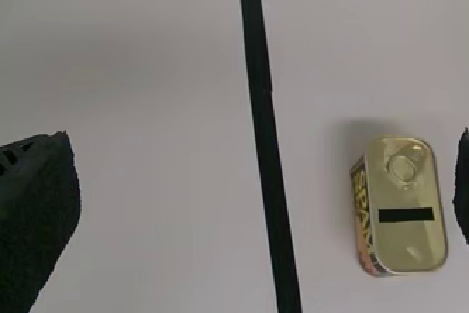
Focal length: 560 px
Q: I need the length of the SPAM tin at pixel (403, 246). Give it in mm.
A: 99 millimeters
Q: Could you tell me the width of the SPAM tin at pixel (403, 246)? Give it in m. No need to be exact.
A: 0.06 meters
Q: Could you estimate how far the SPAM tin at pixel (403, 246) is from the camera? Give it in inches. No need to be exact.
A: 15 inches
